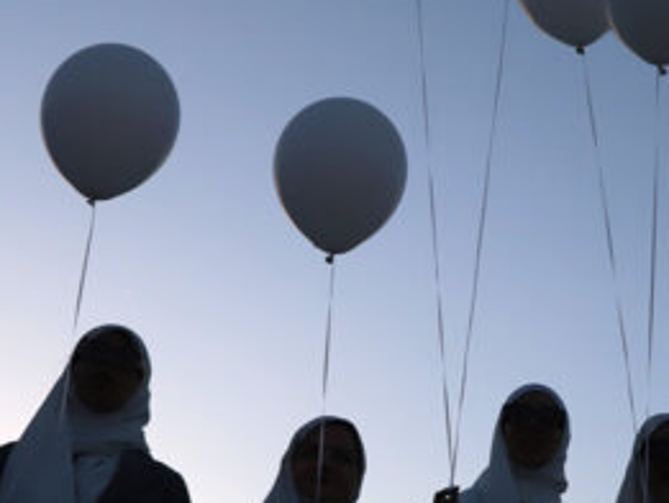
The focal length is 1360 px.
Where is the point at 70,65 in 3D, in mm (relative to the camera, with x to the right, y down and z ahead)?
(-963, -681, 5077)

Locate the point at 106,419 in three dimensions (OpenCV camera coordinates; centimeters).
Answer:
(-65, 48, 392)

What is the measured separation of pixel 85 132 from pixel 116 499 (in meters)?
1.64

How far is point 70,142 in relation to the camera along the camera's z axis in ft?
16.3

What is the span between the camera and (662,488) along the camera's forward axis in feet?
13.2

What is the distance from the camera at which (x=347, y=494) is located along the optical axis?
4076 mm

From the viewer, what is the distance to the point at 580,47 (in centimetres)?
641

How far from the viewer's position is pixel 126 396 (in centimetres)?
395

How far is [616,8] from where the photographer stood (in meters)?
5.48

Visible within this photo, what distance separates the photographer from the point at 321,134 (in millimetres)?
5135

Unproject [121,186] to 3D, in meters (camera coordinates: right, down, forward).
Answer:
(-0.77, -0.24, 5.04)

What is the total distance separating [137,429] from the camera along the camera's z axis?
12.9ft

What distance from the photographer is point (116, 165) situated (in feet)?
16.3

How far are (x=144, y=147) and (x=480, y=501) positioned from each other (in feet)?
6.10
